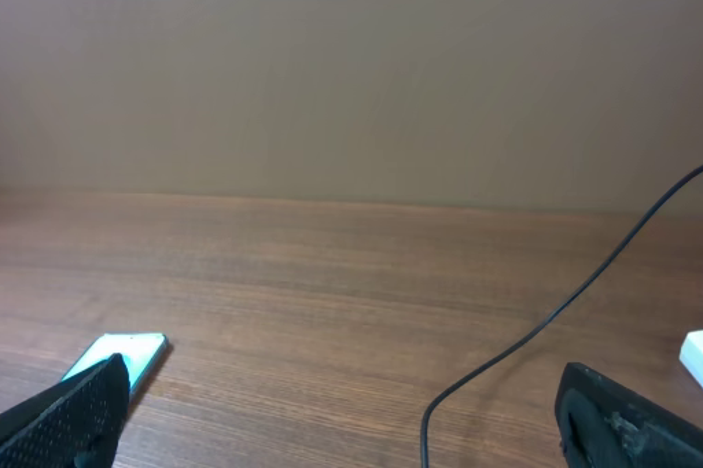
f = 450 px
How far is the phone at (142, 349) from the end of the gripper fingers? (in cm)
34.1 cm

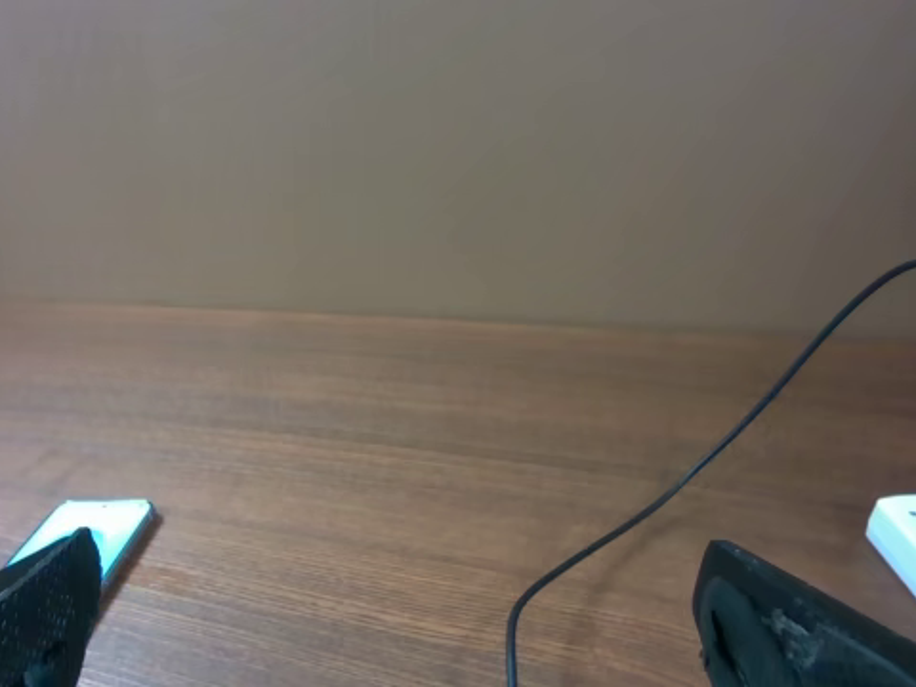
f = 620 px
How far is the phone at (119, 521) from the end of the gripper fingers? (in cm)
34.1 cm

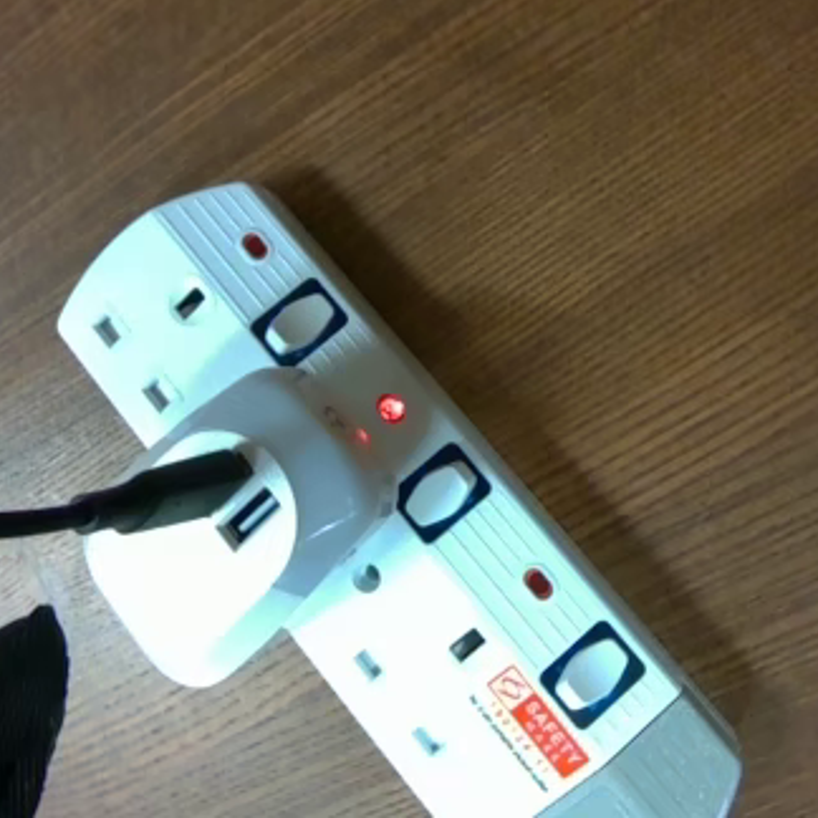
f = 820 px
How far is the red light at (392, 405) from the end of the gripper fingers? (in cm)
10.9 cm

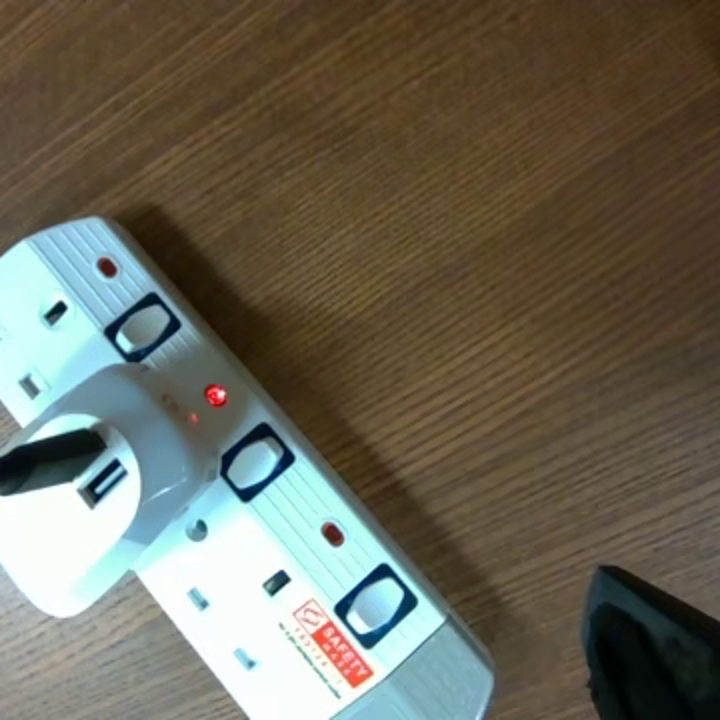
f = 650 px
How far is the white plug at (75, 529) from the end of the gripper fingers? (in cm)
9.0 cm

